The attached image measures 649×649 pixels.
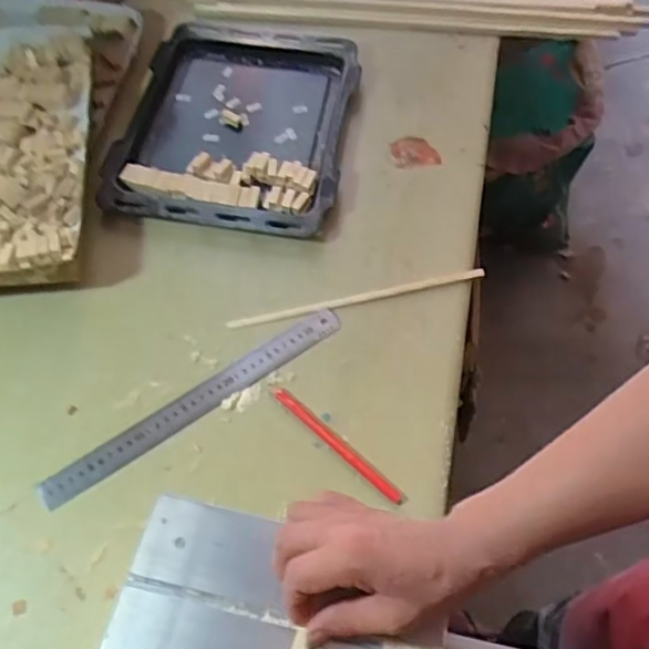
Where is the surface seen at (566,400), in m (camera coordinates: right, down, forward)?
(0.544, 0.171, 1.474)

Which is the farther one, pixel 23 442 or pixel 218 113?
pixel 218 113

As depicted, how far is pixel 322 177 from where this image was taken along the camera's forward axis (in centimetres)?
78.1

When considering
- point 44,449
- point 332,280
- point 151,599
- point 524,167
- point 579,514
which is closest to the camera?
point 579,514

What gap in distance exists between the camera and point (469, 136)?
0.862m

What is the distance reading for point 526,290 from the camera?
1.606 m

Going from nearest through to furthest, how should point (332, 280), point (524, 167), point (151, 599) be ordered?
point (151, 599) < point (332, 280) < point (524, 167)

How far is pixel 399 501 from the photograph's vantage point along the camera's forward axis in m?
0.597

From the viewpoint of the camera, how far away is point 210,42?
90.2 cm

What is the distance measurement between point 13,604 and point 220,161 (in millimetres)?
510

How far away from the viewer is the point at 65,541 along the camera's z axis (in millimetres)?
575

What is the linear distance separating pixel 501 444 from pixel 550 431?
0.399 ft

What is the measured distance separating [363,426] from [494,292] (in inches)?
40.33

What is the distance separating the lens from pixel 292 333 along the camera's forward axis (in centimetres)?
68.9

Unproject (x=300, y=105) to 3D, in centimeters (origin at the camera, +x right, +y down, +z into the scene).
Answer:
(-3.1, -28.9, 86.7)

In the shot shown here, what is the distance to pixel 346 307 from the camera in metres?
0.707

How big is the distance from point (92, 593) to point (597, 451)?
422 millimetres

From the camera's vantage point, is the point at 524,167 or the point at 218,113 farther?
the point at 524,167

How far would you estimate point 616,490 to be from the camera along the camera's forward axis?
1.246ft

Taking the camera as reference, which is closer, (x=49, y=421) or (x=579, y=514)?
(x=579, y=514)

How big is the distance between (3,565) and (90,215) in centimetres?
37.2

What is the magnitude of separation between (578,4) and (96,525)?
0.949m

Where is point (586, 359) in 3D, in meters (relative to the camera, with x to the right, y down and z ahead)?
(0.624, 0.083, 1.562)
